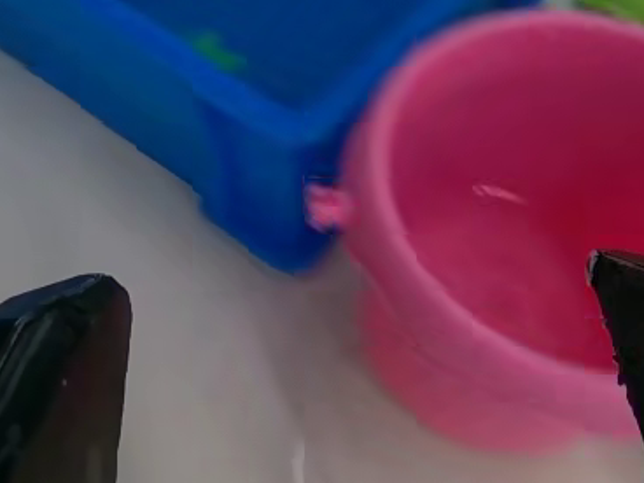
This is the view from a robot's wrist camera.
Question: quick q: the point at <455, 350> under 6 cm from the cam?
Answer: no

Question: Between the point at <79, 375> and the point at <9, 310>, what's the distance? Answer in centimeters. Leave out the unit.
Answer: 1.2

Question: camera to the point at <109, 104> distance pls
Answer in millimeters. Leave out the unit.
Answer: 262

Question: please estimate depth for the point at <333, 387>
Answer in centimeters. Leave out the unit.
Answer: 23.1

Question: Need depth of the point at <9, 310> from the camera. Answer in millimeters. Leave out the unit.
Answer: 75

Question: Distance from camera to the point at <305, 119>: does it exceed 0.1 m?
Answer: yes

